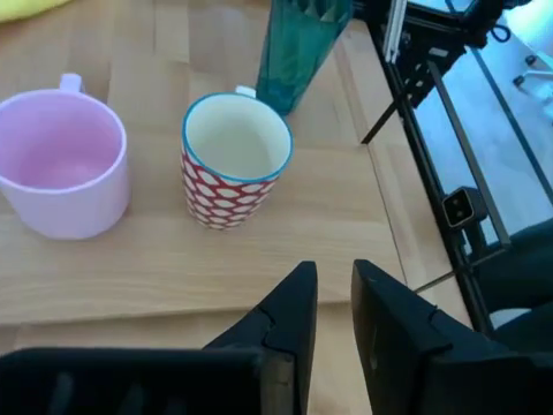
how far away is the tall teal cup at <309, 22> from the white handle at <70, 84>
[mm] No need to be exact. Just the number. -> 253
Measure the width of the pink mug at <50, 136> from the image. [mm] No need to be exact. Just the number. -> 87
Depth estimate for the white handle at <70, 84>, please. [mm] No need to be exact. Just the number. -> 278
